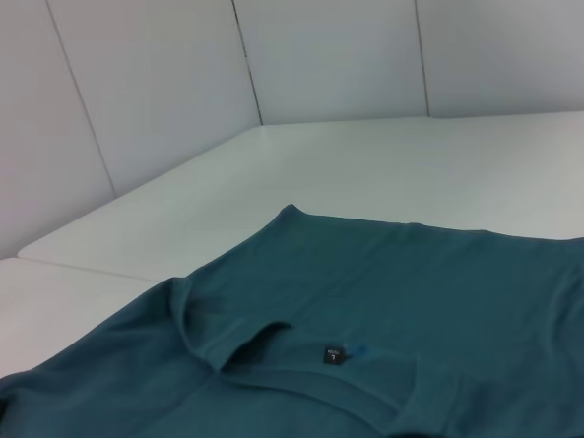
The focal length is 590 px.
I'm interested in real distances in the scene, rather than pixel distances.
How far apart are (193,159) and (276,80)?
0.230m

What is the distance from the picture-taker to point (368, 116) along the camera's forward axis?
1.106m

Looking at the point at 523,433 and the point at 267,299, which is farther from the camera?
the point at 267,299

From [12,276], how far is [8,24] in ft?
1.201

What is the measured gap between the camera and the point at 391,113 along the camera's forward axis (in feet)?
3.532

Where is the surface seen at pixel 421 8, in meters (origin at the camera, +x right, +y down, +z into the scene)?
(0.205, -0.335, 0.953)

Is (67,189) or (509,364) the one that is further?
(67,189)

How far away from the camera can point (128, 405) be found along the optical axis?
472 millimetres

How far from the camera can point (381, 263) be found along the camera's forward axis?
1.950 feet

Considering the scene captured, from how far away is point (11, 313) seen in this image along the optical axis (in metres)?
0.689

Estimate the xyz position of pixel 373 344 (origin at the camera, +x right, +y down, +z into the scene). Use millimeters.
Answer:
(65, 100, 472)

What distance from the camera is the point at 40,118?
3.030ft

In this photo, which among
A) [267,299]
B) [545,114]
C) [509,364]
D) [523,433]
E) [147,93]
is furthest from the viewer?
[147,93]

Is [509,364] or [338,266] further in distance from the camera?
[338,266]

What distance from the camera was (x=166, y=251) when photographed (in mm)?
759

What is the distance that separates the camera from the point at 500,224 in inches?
24.30

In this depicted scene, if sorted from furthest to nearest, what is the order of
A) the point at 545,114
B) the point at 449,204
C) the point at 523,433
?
the point at 545,114
the point at 449,204
the point at 523,433

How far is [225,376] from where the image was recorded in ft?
1.559

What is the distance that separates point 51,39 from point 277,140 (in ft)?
1.391

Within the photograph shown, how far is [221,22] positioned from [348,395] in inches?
35.67

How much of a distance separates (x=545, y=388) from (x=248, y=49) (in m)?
0.951

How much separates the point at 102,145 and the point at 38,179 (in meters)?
0.124

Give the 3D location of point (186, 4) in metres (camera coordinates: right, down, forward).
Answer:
(-0.191, -0.390, 1.092)
